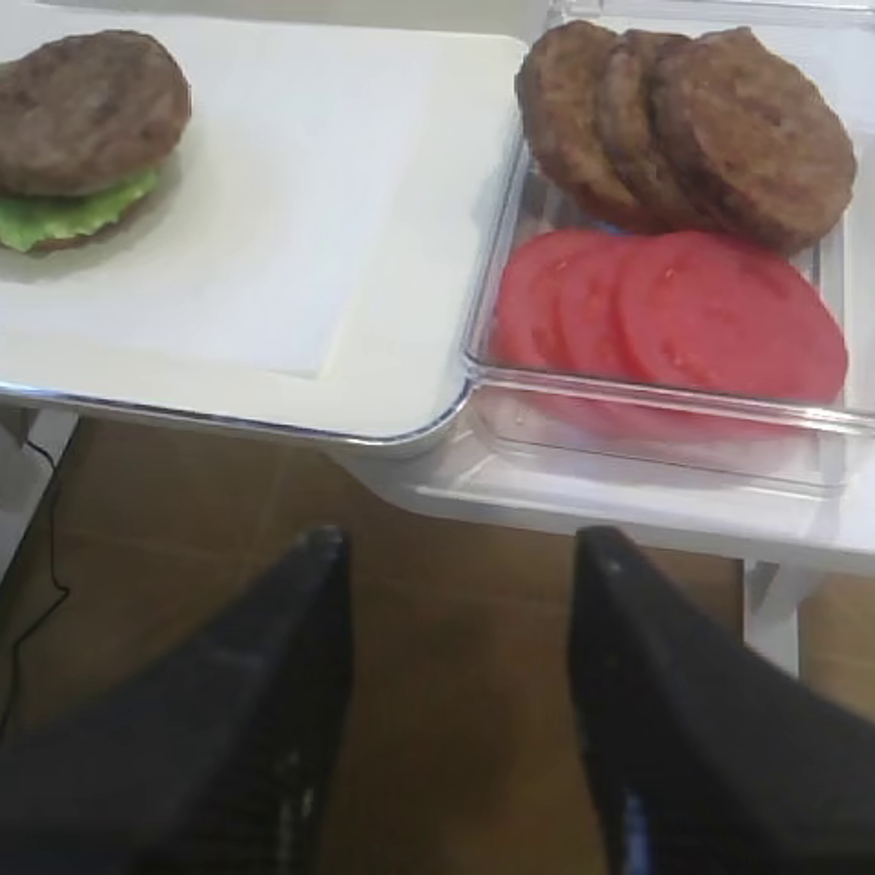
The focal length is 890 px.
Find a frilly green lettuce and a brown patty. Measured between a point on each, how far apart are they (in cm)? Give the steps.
Frilly green lettuce: pixel (19, 223), depth ≈ 35.9 cm
Brown patty: pixel (757, 146), depth ≈ 31.8 cm
Gap in the image plane ≈ 28.3 cm
Depth gap = 35.9 − 31.8 = 4.1 cm
Distance = √(gap in the image plane² + depth gap²) = √(28.3² + 4.1²) = 28.6 cm
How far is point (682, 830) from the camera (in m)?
0.068
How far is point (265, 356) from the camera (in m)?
0.334
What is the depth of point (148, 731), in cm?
6.8
